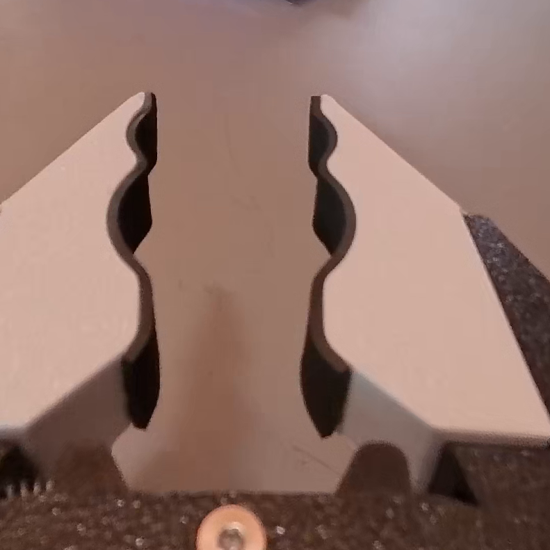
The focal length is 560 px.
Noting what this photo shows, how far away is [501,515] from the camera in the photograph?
6.4 centimetres

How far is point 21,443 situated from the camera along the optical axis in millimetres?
66

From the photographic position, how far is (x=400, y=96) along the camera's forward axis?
31.2 cm

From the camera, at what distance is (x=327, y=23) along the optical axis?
355mm

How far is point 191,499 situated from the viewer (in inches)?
2.30

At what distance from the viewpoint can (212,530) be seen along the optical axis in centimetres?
5.7

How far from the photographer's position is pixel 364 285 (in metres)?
0.085

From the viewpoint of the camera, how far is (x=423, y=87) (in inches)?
12.66

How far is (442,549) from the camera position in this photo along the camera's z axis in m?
0.057
